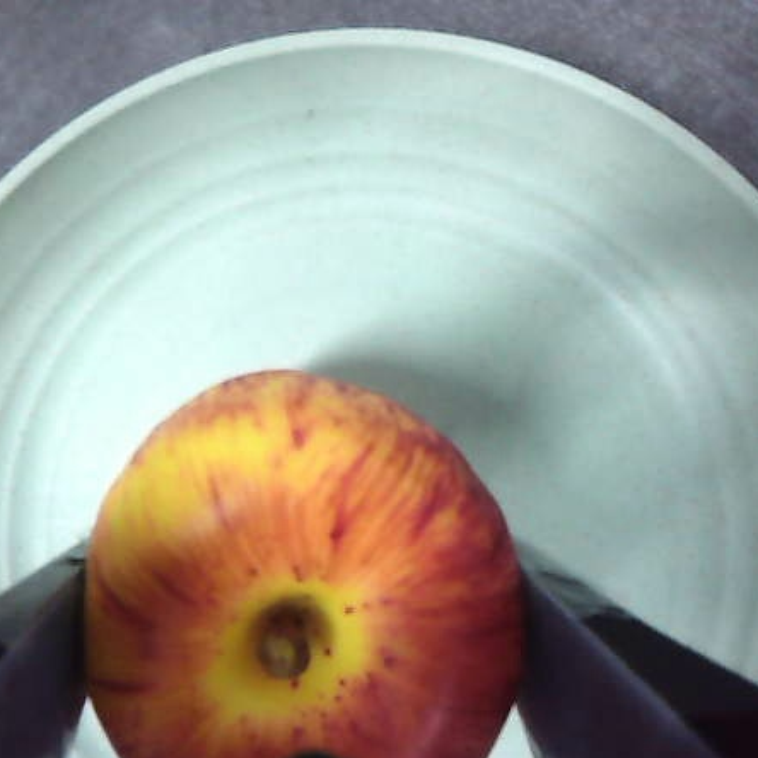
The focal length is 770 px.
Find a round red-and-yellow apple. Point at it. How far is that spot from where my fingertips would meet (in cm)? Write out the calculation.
Where the fingertips would meet: at (301, 555), depth ≈ 13.4 cm
Round red-and-yellow apple: at (306, 571), depth ≈ 9.7 cm
Forward = object depth − fingertip depth = 9.7 − 13.4 = -3.7 cm
Right of the fingertips ≈ 0.1 cm
Down from the fingertips ≈ -0.5 cm
Total distance = √(forward² + right² + down²) = √((-3.7)² + 0.1² + (-0.5)²) = 3.7 cm
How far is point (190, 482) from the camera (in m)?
0.099
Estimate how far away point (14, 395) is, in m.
0.159
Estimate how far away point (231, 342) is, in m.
0.161
